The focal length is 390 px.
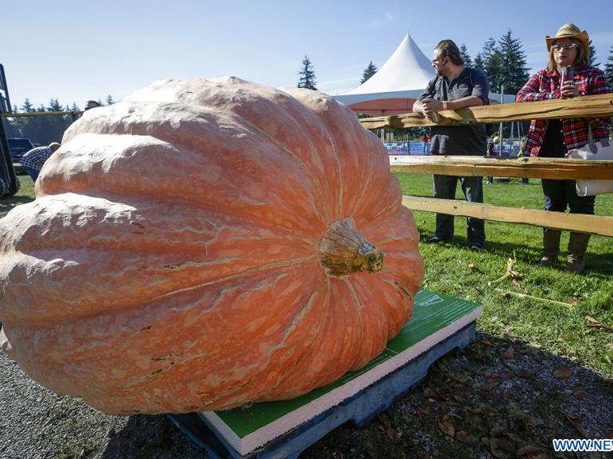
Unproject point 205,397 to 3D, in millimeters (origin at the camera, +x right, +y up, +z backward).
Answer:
(-334, -558, -1305)

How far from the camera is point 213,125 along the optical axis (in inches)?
54.1

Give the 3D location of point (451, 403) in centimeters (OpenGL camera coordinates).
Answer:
(73, -88, -195)

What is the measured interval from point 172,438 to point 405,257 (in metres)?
1.39

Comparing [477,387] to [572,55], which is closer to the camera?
[477,387]

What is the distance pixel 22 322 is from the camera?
1.42 m

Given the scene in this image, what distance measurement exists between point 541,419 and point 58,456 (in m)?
2.21

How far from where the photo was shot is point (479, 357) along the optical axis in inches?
90.8

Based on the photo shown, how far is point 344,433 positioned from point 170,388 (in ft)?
2.98

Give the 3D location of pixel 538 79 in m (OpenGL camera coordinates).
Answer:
(2.23, 1.45, -3.67)

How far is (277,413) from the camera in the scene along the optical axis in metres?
1.49

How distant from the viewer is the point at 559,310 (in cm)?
282

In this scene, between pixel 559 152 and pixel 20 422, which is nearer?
pixel 20 422

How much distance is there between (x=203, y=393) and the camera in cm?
129

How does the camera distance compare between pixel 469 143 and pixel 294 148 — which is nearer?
pixel 294 148

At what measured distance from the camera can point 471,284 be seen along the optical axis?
3421 millimetres

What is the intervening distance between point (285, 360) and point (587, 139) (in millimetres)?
3412

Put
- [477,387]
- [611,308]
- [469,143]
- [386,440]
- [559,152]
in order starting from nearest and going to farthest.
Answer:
[386,440] < [477,387] < [611,308] < [559,152] < [469,143]

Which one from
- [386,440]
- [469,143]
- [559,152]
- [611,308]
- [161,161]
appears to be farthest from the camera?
[469,143]

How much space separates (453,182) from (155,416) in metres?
4.11

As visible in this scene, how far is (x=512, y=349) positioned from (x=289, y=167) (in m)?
1.89

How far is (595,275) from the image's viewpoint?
347 cm

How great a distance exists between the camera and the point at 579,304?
2857 mm
